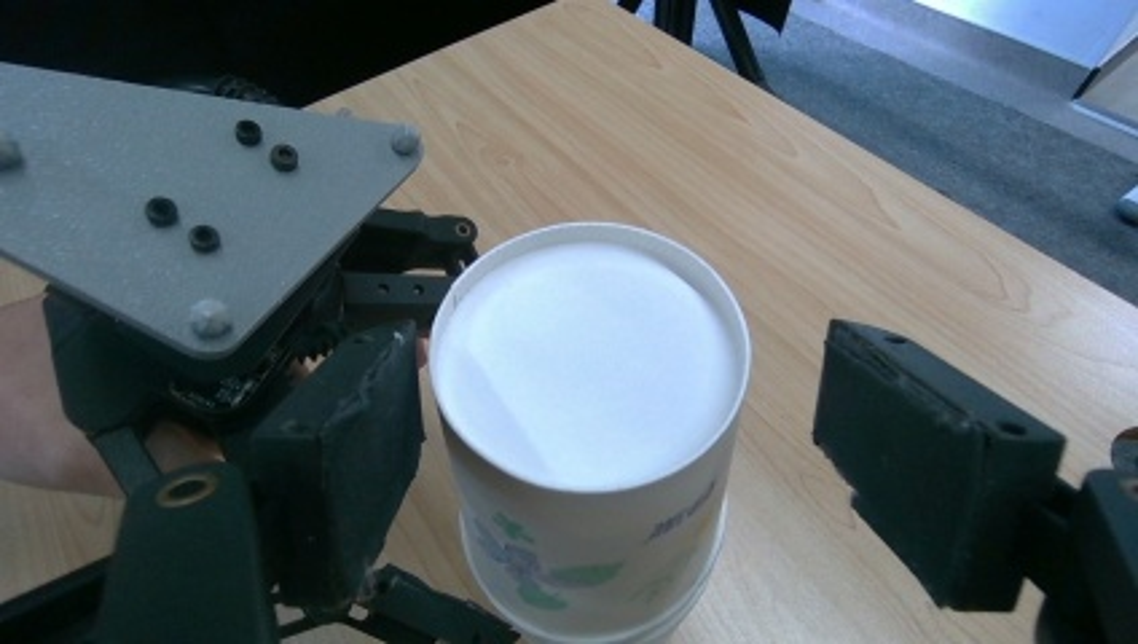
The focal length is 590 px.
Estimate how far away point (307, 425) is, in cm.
6.5
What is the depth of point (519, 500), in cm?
10.8
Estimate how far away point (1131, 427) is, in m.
0.279
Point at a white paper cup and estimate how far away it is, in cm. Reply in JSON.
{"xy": [591, 342], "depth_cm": 12.0}
